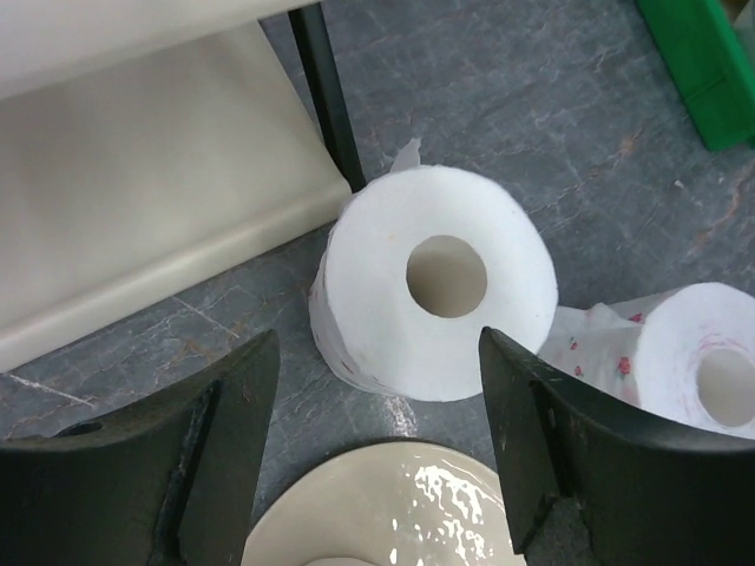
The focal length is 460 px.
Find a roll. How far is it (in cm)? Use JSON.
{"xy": [437, 258], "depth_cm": 22.1}
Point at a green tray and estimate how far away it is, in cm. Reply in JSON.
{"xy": [709, 64], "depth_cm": 37.7}
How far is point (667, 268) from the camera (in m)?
0.374
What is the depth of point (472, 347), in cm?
20.4
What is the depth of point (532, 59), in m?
0.388
